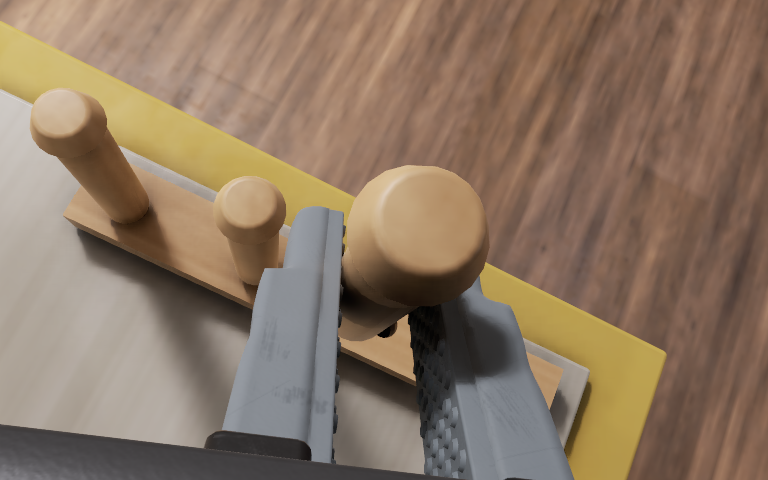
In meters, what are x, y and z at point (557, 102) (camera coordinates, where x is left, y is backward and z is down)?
(-0.348, -1.333, -0.276)

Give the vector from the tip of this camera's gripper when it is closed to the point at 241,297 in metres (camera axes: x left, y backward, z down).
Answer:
(0.058, -0.124, 0.020)

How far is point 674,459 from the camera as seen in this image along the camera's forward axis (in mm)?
1196

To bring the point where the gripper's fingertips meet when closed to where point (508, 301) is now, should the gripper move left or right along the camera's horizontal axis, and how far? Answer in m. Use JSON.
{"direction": "right", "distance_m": 0.062}

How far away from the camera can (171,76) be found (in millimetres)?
1218

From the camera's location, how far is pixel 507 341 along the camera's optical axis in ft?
0.370

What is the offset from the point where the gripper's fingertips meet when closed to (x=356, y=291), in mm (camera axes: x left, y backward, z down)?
(3, 35, 6)

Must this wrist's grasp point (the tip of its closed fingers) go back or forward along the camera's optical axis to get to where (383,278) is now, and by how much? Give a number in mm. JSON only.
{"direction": "back", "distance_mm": 59}

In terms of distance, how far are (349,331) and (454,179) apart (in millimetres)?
74

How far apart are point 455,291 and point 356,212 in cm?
1.8

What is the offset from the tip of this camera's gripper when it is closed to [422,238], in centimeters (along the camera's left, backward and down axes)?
(-0.7, 6.1, -0.4)

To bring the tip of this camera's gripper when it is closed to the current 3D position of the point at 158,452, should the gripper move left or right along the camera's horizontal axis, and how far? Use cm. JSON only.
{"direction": "left", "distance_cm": 1.9}

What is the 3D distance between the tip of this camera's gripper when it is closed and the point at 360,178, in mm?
1083

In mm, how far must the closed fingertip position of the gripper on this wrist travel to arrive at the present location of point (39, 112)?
112

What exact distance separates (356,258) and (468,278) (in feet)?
0.054

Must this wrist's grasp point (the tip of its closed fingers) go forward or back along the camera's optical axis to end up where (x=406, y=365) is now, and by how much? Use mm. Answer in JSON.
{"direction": "forward", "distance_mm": 128}

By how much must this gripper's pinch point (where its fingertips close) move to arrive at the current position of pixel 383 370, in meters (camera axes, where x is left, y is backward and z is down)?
(-0.002, -0.141, 0.054)

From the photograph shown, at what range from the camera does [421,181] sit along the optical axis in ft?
0.306

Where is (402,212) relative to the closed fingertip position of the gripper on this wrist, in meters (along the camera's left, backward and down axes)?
(-0.004, 0.061, -0.007)

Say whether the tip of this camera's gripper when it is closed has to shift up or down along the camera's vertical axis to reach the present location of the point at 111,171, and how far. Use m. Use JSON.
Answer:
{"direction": "up", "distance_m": 0.027}
